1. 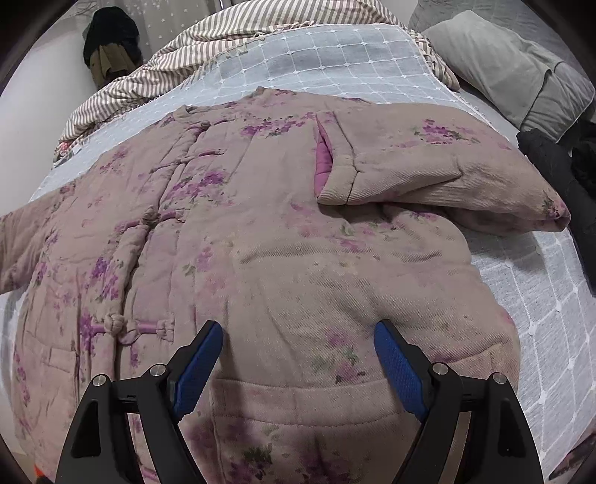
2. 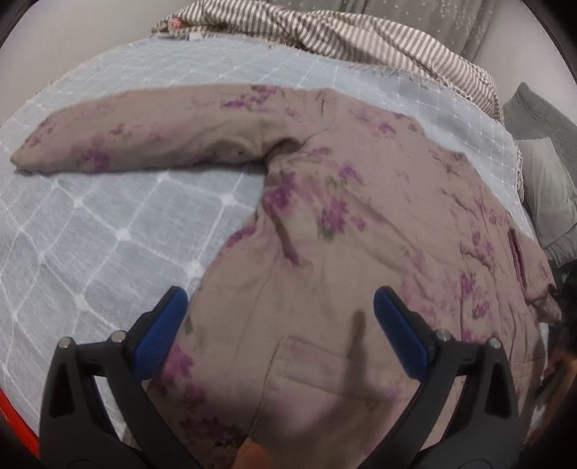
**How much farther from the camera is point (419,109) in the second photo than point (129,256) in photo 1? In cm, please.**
36.8

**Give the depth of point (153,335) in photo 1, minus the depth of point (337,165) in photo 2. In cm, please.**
-5.6

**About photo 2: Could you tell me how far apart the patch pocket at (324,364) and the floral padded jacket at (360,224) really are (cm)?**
10.0

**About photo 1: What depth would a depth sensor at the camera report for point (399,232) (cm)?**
14.7

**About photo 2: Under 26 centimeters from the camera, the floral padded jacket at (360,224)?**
Yes.

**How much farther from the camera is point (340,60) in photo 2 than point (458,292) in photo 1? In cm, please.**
47.2

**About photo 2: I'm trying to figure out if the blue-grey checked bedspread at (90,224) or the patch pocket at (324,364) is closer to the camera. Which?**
patch pocket

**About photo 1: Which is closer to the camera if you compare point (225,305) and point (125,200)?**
point (225,305)

